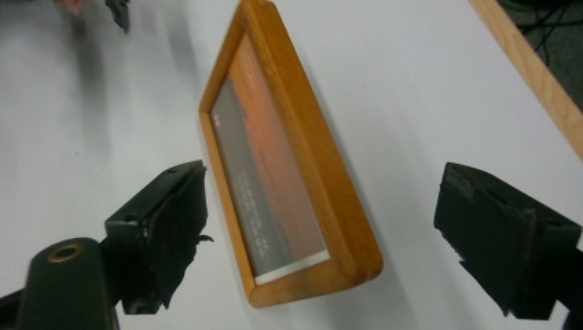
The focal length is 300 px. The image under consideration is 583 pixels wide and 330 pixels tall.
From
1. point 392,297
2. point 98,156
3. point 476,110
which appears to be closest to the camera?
point 392,297

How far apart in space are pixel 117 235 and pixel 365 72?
0.936 ft

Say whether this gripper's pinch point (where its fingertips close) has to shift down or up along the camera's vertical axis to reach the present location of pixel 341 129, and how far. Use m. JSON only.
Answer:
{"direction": "up", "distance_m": 0.039}

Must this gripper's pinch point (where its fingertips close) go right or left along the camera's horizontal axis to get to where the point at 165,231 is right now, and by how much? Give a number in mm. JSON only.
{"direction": "left", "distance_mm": 38}

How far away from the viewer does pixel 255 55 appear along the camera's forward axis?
175 millimetres

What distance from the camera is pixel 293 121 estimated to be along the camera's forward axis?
0.145 metres

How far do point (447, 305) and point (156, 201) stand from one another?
237 mm

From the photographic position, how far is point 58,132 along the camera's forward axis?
261 mm

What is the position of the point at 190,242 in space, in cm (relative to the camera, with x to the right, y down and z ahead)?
(-2.8, 2.2, 8.2)

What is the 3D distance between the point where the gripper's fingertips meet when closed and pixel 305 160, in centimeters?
2.9

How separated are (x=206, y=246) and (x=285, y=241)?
0.300 ft

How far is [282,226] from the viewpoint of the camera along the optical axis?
0.560 feet

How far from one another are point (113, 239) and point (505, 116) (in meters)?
0.343

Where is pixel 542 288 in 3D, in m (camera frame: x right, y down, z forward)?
(0.056, 0.028, 0.066)

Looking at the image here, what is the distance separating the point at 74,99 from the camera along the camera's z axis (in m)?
0.274

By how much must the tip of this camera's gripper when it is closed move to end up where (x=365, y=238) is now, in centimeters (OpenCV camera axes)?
(2.3, 2.5, 1.4)

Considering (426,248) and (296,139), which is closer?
(296,139)

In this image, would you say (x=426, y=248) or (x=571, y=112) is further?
(x=571, y=112)

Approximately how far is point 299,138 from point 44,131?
251 mm

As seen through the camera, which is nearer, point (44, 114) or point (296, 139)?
point (296, 139)

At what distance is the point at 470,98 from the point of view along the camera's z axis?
297 millimetres

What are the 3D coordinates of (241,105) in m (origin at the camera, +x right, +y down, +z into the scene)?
(-0.033, -0.040, 0.201)

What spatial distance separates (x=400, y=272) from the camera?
23.2cm

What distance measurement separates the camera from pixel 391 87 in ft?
0.974

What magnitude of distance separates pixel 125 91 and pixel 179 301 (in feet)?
0.639

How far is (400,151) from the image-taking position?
0.889 feet

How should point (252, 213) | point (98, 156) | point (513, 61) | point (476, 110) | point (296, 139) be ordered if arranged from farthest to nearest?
point (513, 61)
point (476, 110)
point (98, 156)
point (252, 213)
point (296, 139)
